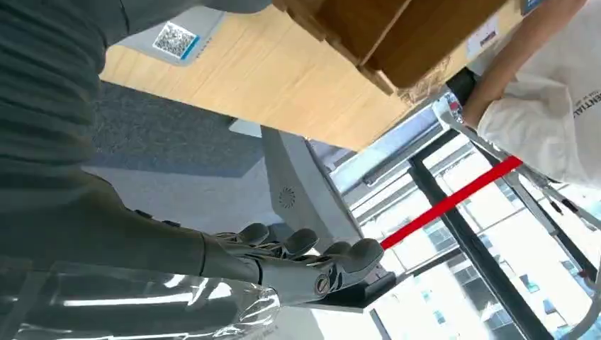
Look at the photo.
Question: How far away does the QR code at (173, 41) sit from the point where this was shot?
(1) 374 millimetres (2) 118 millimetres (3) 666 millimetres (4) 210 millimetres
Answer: (4)

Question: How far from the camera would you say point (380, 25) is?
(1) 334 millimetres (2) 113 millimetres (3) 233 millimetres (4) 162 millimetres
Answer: (4)

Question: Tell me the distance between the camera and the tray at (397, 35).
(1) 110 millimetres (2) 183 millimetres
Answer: (2)

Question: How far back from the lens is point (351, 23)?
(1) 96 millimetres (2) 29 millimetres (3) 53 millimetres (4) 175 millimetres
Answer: (4)

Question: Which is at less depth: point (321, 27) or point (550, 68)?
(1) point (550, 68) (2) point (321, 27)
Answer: (2)

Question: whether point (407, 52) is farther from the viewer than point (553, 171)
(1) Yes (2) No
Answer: (2)

